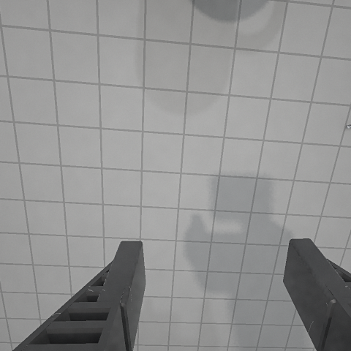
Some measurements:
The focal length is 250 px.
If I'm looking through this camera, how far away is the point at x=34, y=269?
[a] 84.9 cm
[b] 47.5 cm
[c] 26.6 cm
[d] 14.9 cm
[c]
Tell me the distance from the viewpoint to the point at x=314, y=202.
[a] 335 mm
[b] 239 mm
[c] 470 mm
[b]
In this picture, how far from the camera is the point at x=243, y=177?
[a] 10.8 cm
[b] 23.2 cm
[b]
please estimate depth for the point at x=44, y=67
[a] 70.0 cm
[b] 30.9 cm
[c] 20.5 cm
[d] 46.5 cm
[c]
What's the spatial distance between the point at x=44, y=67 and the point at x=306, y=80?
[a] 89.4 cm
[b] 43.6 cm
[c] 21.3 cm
[c]
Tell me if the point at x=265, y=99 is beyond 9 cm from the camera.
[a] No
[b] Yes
[b]
